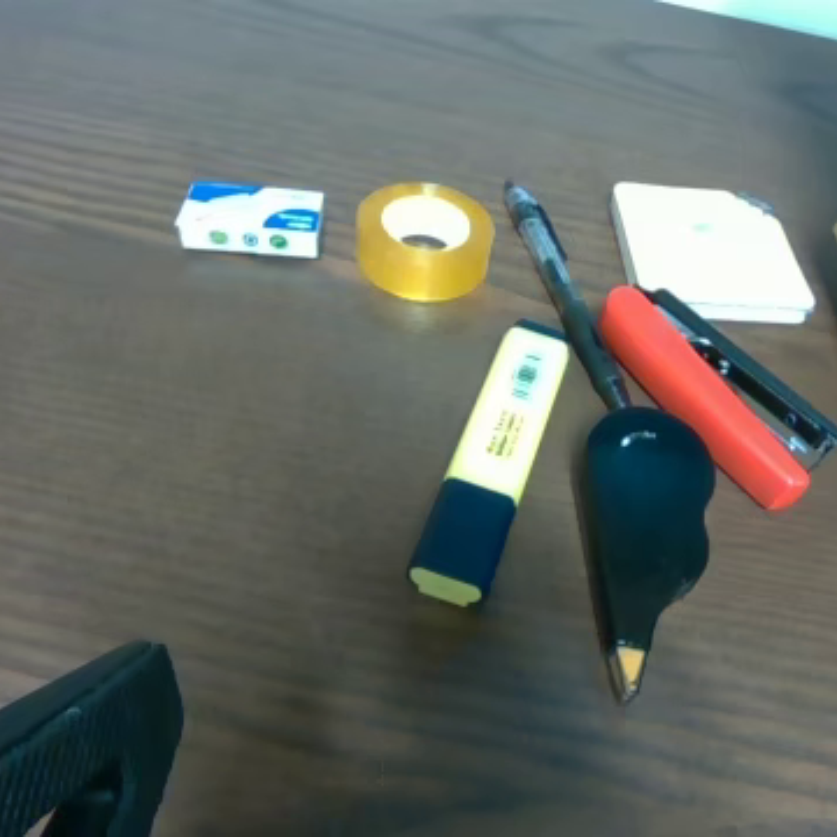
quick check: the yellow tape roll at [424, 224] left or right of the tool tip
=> Left.
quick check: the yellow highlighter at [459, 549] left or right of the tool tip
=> Left.
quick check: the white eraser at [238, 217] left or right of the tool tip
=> Left.
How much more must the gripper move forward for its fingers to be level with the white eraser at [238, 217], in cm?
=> 22.7 cm.
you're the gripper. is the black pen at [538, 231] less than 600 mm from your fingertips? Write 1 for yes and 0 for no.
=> 1
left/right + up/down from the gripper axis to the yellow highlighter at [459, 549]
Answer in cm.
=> 1.7 cm to the left, 5.8 cm down.
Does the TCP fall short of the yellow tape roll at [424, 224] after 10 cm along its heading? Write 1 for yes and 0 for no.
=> 1
